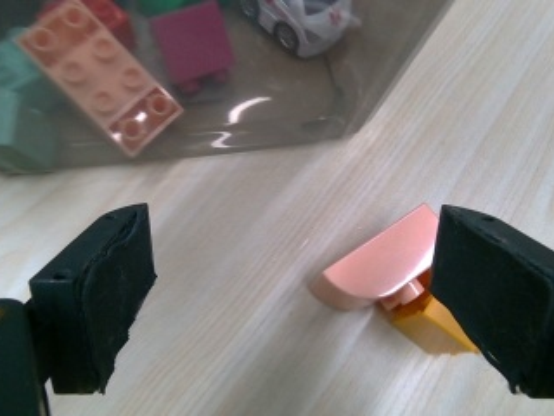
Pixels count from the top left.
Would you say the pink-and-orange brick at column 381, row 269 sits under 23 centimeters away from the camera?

yes

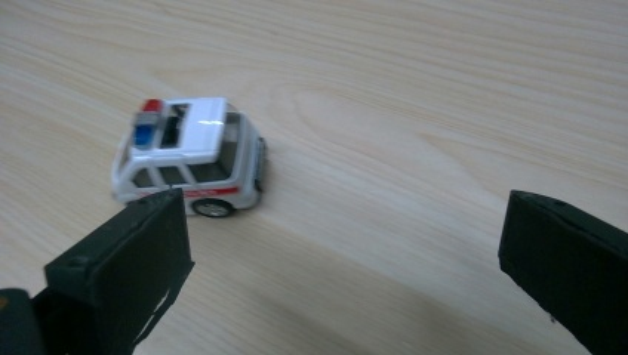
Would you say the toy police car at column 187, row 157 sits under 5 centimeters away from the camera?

no

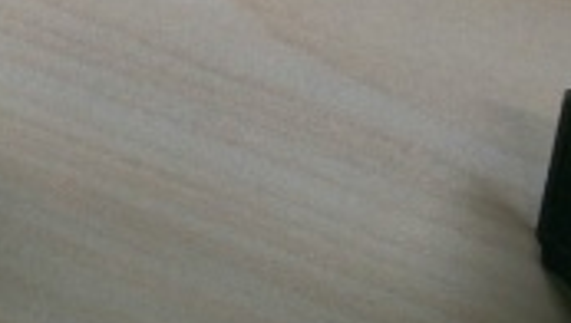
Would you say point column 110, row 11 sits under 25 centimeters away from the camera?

yes

